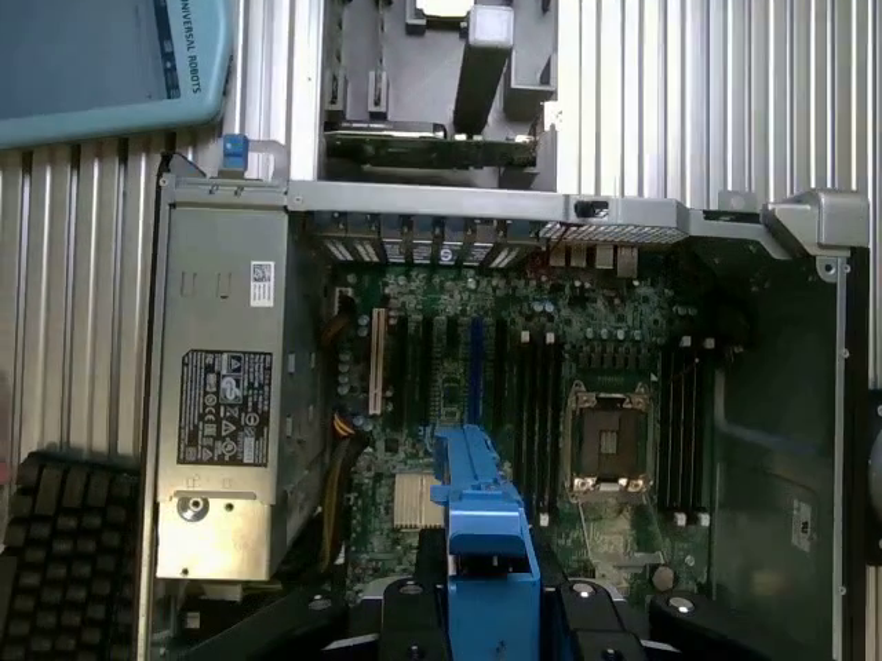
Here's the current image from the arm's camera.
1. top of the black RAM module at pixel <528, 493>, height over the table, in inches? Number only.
1.0
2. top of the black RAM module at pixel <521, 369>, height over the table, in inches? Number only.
0.9
